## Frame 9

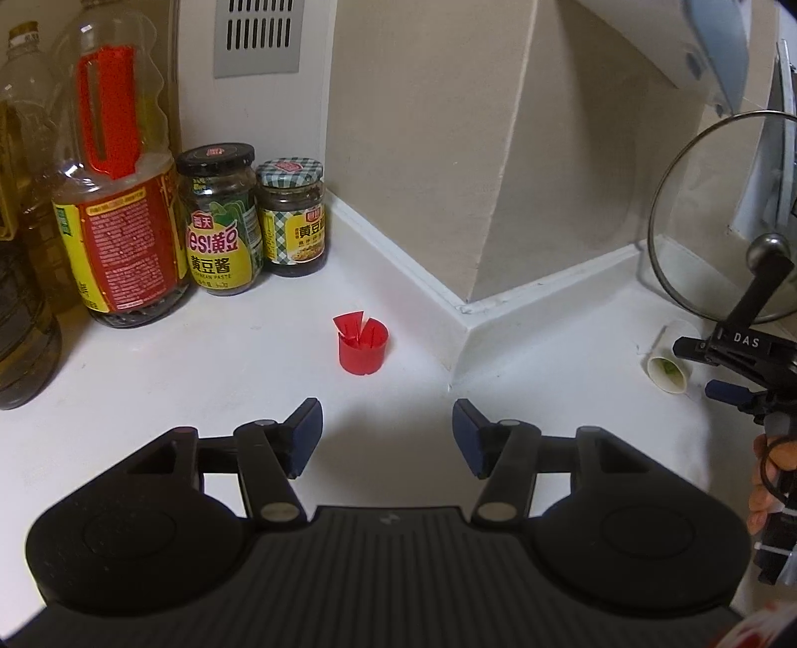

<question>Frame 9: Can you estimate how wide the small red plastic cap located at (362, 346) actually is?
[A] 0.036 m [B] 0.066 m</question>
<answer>[A]</answer>
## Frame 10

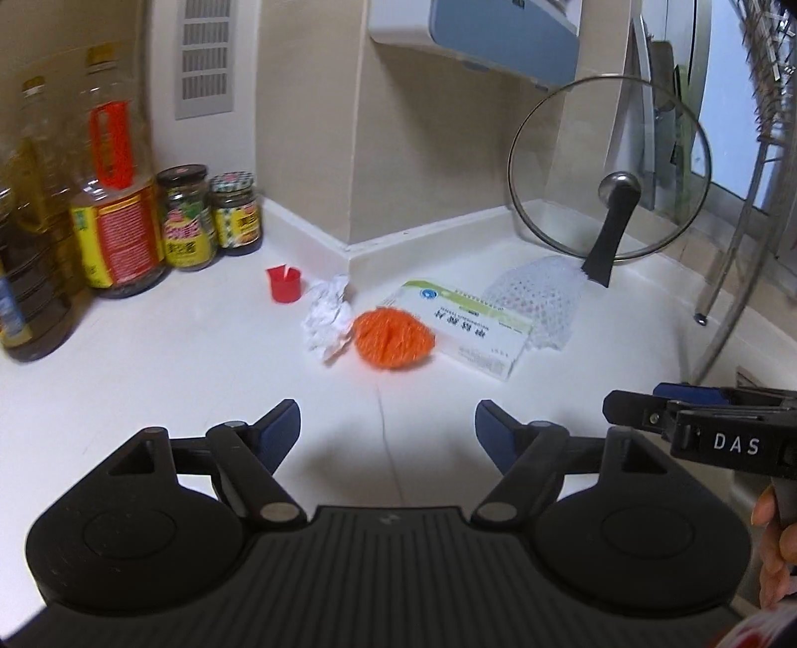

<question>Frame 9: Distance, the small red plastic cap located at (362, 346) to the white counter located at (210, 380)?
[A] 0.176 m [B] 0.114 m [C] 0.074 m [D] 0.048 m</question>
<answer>[B]</answer>
